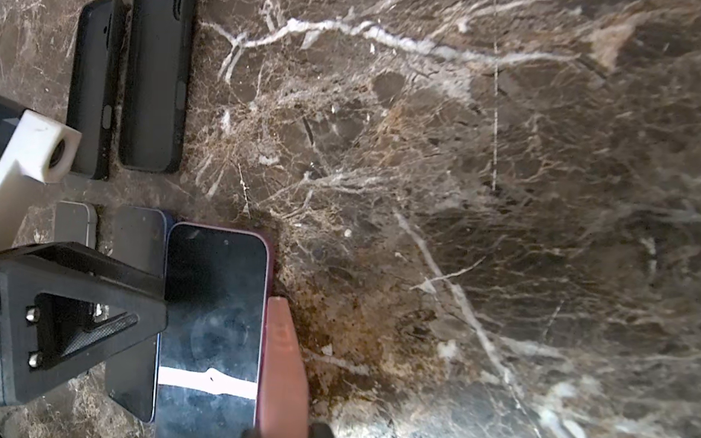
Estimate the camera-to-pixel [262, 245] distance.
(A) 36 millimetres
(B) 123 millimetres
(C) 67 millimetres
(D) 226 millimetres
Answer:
(D)
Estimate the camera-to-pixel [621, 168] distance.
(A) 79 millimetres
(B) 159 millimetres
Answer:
(B)
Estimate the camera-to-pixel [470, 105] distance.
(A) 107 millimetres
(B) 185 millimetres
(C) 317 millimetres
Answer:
(B)
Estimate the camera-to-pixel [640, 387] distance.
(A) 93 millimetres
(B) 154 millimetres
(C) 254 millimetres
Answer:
(B)
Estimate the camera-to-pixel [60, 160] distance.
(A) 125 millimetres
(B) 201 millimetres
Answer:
(B)
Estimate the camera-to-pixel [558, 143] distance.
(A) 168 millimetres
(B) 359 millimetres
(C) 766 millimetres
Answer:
(A)
